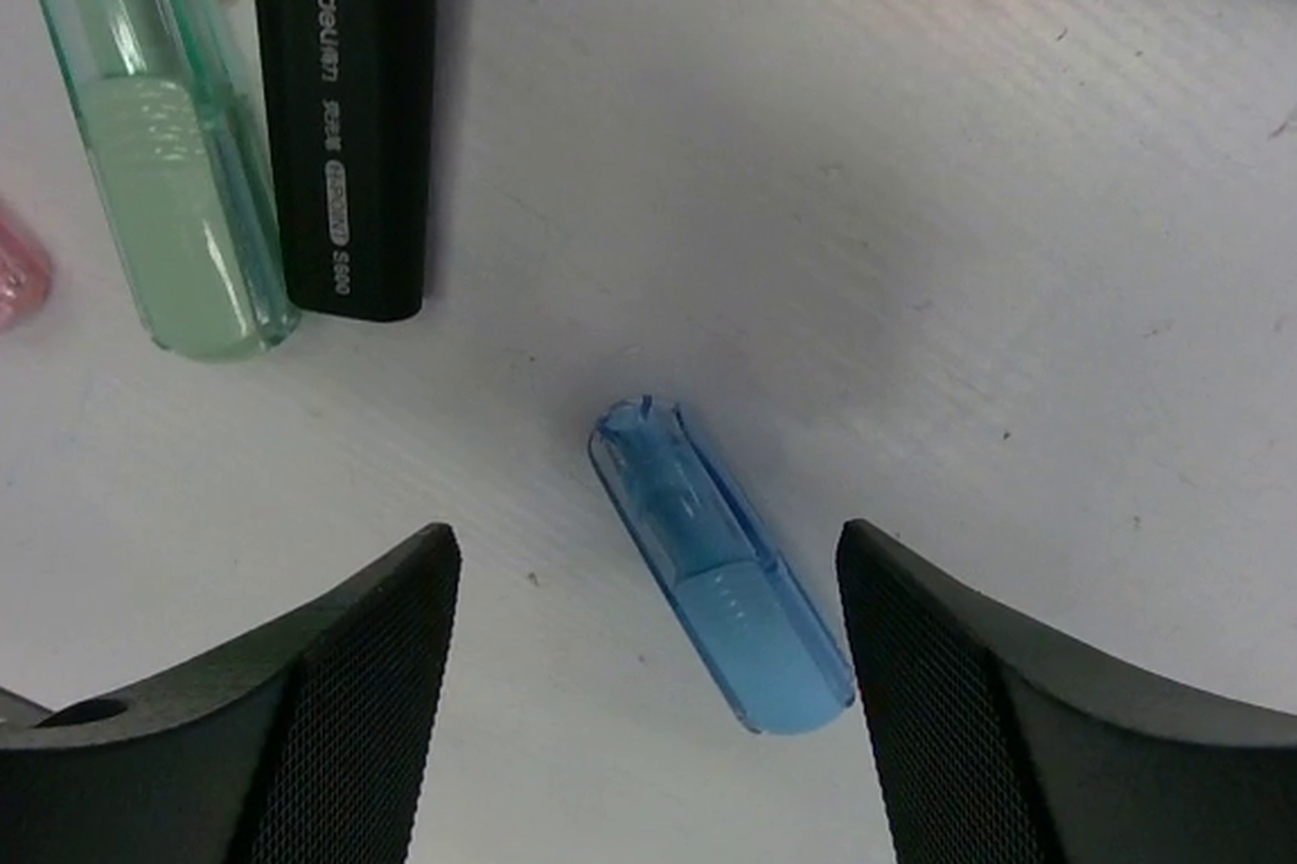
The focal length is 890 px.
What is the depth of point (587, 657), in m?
0.20
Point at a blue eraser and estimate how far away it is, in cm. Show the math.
Location: (725, 574)
Endpoints: (666, 597), (766, 537)
Apparent span = √((766 − 666)² + (597 − 537)²) = 117 px
Real span ≈ 2.3 cm
Distance from the camera = focal length × real span ÷ apparent span = 890 × 2.3 ÷ 117 = 17.5 cm
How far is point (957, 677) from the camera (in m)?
0.09
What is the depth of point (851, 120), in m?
0.14
